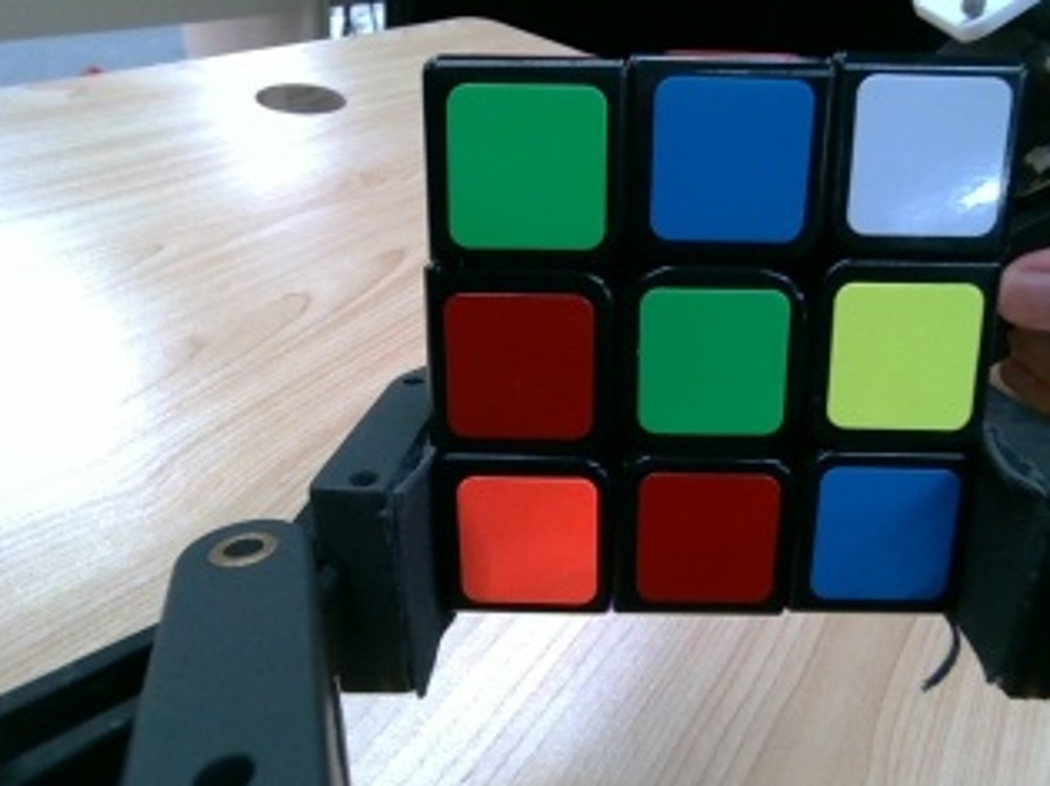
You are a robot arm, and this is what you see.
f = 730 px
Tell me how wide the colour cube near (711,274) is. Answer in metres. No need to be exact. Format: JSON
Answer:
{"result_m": 0.06}
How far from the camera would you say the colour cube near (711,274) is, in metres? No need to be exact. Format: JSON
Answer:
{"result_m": 0.08}
